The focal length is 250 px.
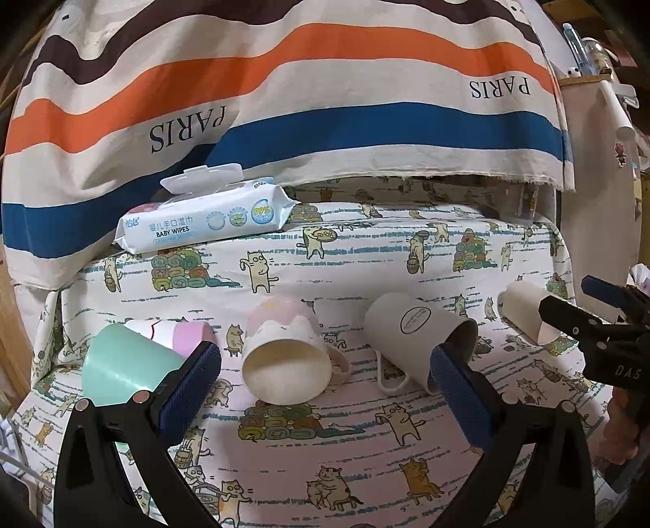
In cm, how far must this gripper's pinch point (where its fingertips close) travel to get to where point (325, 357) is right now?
8.5

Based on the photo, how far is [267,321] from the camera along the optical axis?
220 mm

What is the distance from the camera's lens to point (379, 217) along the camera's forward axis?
0.359m

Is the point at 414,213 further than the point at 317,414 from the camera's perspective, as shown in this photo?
Yes

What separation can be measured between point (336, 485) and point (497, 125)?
1.698 feet

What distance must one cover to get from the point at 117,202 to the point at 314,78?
29.7 cm

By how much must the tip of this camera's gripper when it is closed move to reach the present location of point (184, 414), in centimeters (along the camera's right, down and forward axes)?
(-5.0, 1.6, -6.2)

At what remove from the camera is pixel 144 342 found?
0.170 meters

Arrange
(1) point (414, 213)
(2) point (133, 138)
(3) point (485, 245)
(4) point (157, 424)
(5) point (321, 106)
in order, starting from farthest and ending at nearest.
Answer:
(1) point (414, 213), (3) point (485, 245), (5) point (321, 106), (2) point (133, 138), (4) point (157, 424)

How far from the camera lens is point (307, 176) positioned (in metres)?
0.342

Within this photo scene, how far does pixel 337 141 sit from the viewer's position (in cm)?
31.7

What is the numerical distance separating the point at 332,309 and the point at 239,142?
10.02 inches

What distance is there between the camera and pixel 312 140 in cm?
31.3

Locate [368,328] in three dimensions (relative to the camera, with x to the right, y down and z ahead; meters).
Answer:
(0.051, 0.065, 0.275)

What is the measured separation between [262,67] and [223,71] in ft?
0.184

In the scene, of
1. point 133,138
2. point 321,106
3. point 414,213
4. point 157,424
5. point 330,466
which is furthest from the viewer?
point 414,213

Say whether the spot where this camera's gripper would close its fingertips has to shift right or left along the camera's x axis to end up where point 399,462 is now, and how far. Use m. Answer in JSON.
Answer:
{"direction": "right", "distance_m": 0.060}

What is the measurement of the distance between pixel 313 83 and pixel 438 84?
189 millimetres

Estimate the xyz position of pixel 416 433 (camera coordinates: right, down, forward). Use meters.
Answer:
(0.081, 0.140, 0.172)

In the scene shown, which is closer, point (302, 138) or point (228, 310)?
point (228, 310)

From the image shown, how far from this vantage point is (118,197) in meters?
0.215

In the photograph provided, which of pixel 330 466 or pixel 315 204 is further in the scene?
pixel 315 204

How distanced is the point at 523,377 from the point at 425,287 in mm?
183

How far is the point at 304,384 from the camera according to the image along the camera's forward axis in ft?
0.745

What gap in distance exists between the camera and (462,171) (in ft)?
1.108

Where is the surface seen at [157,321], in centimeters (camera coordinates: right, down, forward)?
(-19.2, 5.8, 24.0)

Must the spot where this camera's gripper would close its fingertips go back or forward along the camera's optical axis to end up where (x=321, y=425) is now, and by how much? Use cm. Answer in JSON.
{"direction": "forward", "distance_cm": 6.2}
